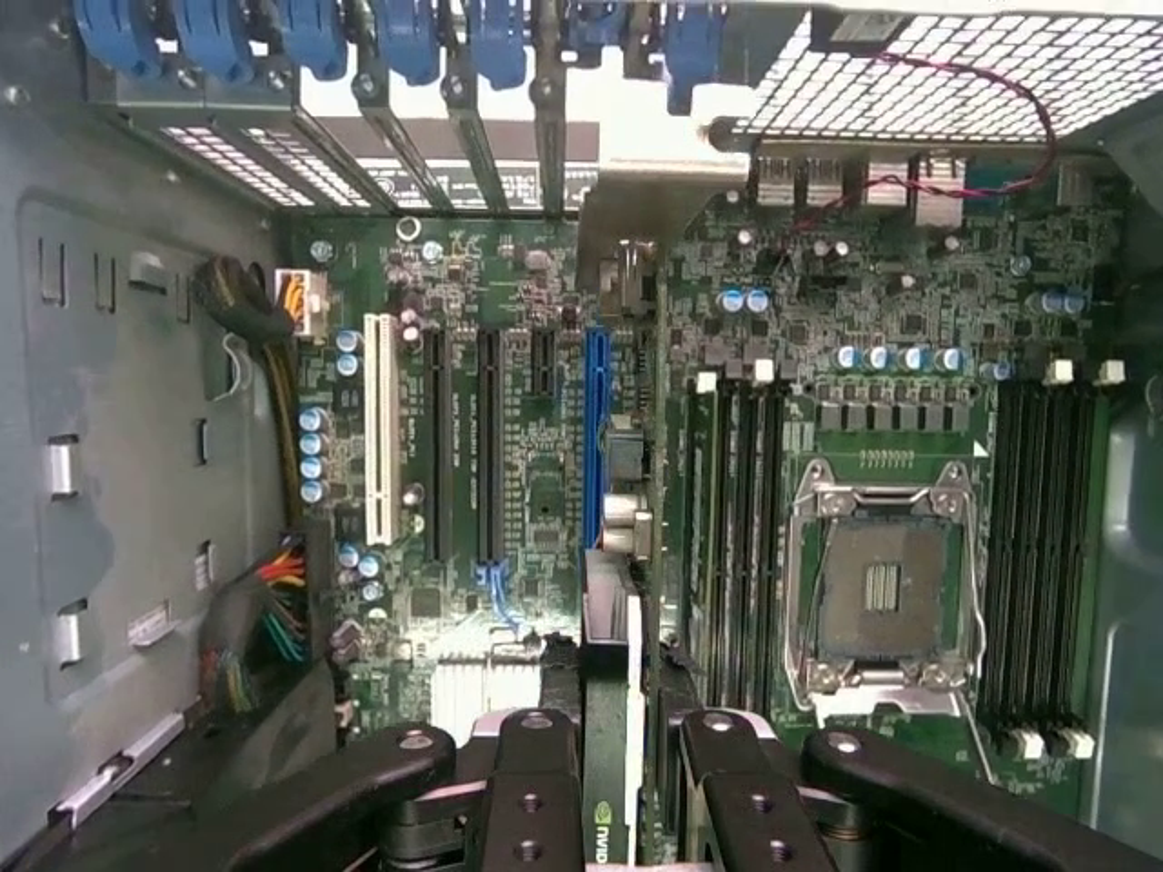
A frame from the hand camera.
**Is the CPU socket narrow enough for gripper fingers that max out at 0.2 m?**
yep

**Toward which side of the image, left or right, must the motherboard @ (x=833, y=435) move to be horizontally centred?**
left

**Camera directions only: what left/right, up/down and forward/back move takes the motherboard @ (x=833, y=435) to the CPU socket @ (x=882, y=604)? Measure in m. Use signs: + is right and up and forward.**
[0.022, -0.068, 0.005]

